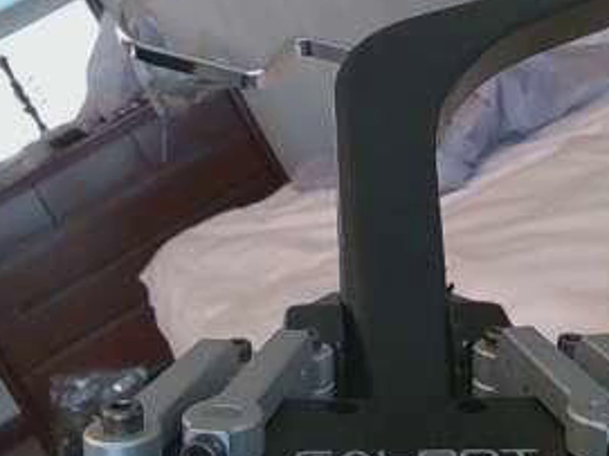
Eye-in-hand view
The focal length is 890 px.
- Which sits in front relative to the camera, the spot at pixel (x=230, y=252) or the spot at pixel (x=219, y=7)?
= spot at pixel (x=230, y=252)
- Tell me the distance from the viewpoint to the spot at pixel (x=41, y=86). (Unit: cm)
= 331
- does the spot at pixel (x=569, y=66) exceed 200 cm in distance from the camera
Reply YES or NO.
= NO
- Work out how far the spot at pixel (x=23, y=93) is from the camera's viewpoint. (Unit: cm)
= 330
